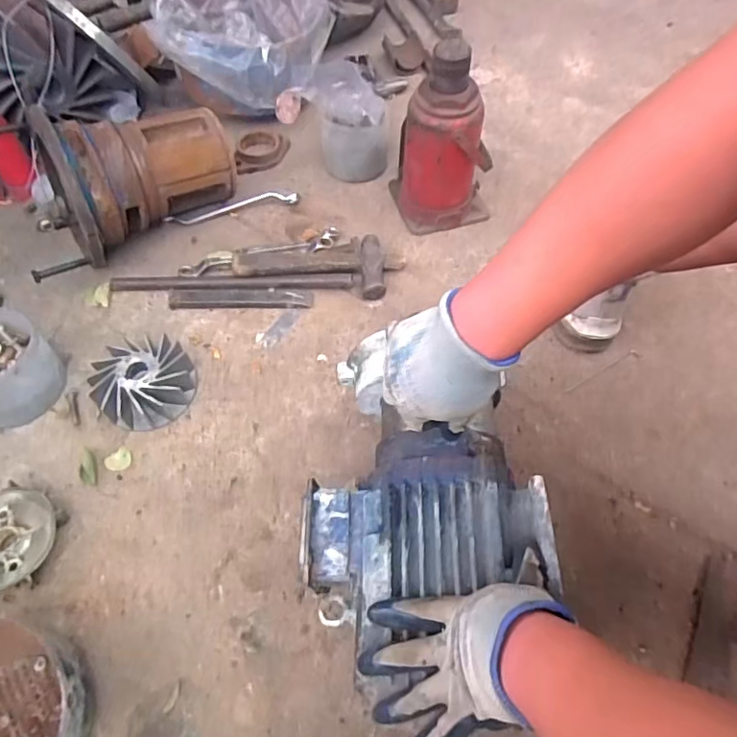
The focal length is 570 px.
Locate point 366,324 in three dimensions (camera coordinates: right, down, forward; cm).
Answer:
(-0.4, -6.8, 88.0)

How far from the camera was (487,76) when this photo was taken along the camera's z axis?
1.264 metres

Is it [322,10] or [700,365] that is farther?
[322,10]

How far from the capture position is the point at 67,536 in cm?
72.9

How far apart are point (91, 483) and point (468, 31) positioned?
4.156 feet

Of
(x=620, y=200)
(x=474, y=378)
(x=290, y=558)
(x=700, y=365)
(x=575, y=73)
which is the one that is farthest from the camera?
(x=575, y=73)

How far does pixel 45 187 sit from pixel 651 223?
1073 millimetres

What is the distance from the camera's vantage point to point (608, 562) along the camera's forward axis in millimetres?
692

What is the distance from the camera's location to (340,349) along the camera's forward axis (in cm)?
85.6

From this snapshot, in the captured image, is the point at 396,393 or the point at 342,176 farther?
the point at 342,176

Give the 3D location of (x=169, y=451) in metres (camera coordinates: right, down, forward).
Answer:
(-0.279, 0.116, 0.793)

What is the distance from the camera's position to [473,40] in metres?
1.318

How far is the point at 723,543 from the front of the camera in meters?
0.695

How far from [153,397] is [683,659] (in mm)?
731

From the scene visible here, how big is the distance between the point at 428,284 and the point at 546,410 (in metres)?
0.273

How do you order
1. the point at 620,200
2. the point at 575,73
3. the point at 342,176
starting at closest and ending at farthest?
1. the point at 620,200
2. the point at 342,176
3. the point at 575,73

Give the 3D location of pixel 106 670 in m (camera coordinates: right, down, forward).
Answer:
(-0.299, 0.345, 0.647)

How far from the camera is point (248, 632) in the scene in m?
0.666

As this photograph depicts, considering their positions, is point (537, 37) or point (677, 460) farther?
point (537, 37)

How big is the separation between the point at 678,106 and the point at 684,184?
4.1cm

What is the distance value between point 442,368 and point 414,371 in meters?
0.033

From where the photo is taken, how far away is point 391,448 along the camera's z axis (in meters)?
0.608

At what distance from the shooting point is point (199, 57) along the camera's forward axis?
40.93 inches
